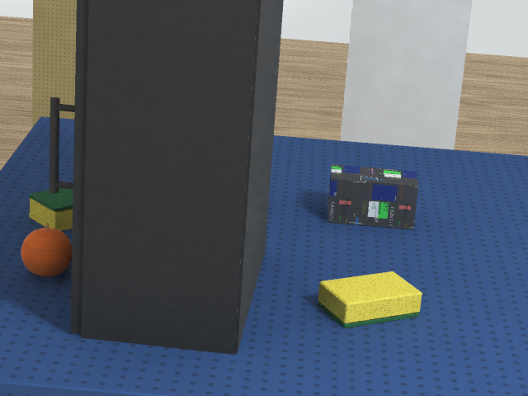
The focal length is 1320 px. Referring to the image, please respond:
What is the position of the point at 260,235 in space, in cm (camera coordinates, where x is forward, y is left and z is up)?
(175.4, 0.5, -5.0)

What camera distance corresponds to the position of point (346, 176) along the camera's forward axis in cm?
198.7

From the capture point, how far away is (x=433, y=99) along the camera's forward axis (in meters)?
3.817

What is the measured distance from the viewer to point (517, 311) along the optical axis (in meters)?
1.744

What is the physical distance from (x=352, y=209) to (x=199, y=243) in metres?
0.510

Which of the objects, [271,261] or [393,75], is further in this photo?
[393,75]

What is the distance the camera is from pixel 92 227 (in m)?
1.535

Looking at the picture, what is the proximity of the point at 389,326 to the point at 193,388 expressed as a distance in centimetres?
30.8

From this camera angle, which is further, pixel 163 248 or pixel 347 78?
pixel 347 78

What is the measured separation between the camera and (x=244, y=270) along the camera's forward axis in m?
1.562

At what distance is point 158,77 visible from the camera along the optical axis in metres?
1.466

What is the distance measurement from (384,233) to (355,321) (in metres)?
0.340

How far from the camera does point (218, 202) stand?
150.8 centimetres

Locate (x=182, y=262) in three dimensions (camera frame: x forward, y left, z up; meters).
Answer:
(1.538, 0.094, -0.075)

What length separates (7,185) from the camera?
206.2 centimetres

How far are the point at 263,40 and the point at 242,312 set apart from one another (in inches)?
12.90
